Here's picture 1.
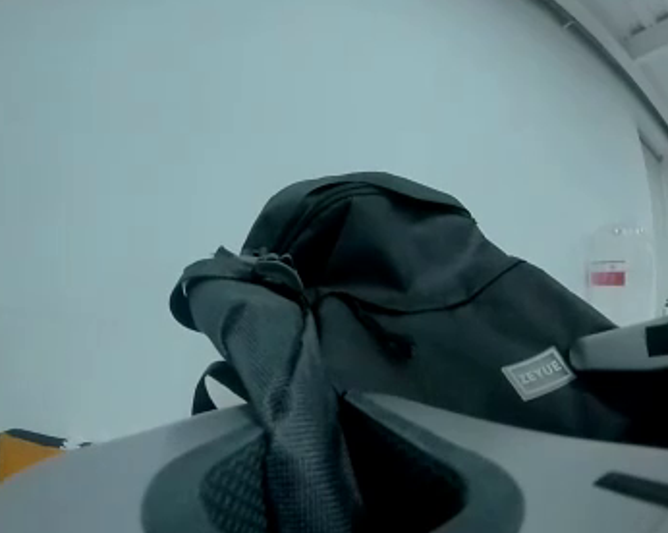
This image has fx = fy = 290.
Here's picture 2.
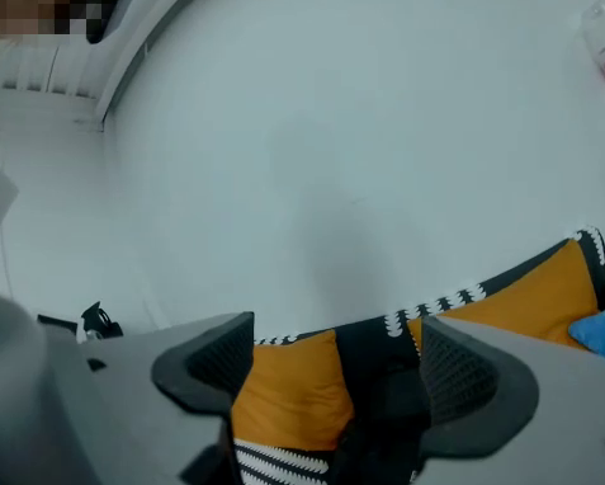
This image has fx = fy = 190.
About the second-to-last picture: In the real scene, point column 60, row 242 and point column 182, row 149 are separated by 33.2cm, point to point.
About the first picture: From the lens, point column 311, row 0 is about 67.8cm away.
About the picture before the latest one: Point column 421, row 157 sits 76.9cm from the camera.
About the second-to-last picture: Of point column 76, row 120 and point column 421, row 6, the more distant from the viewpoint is point column 421, row 6.
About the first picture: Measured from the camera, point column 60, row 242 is 46.6cm away.
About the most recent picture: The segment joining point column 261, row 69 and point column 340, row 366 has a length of 102.9cm.
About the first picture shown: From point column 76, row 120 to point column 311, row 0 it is 72.7cm.
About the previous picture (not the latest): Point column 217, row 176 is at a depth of 58.5cm.
